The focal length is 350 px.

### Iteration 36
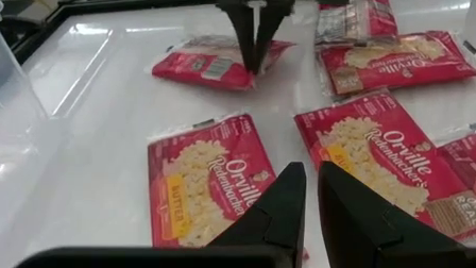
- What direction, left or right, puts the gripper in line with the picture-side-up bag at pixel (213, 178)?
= left

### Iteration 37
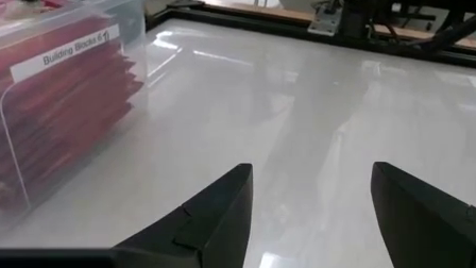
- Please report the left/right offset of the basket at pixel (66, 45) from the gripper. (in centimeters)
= left: 17.9
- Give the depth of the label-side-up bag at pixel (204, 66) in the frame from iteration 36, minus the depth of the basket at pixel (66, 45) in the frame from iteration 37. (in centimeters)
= 14.4
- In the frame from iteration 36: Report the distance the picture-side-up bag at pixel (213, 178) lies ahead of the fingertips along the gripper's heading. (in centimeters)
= 16.6
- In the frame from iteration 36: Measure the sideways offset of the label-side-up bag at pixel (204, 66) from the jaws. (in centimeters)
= left: 10.3
